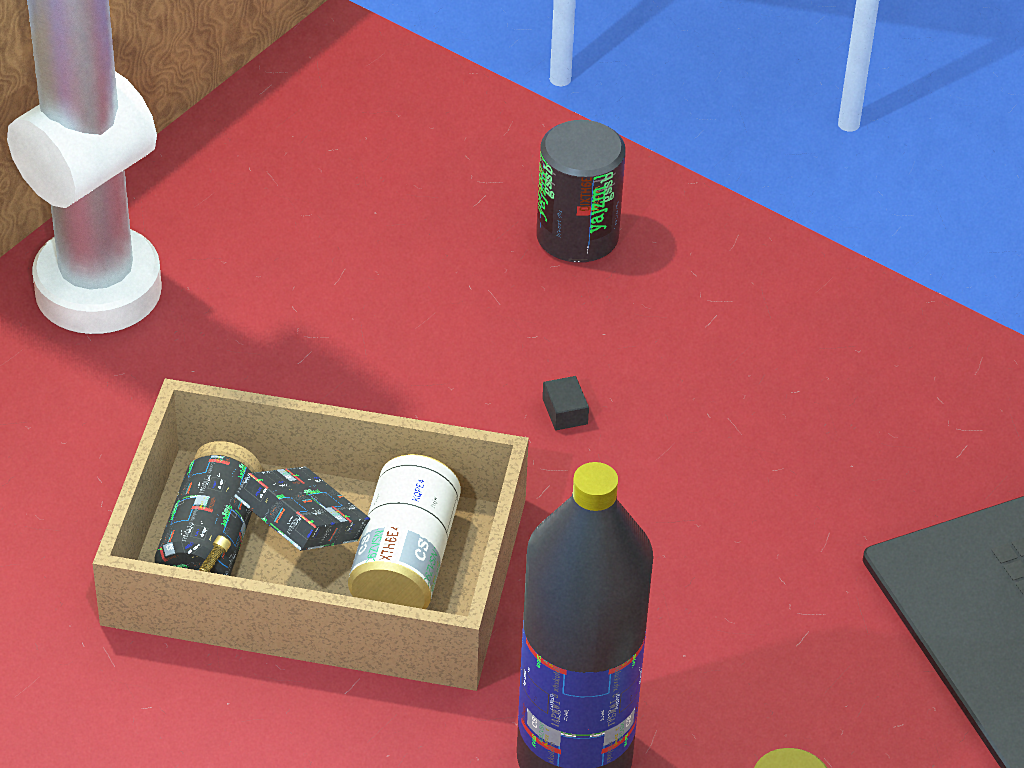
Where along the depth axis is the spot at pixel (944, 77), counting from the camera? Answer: about 3.70 metres
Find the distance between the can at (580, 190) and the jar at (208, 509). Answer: about 0.46 metres
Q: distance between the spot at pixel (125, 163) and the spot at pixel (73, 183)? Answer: about 0.06 metres
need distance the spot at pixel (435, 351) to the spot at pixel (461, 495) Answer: about 0.17 metres
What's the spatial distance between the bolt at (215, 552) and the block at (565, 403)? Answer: about 0.34 metres
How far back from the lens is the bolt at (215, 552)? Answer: about 2.16 metres
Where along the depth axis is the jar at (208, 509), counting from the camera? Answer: about 2.19 metres
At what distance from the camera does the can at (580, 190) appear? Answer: about 2.42 metres
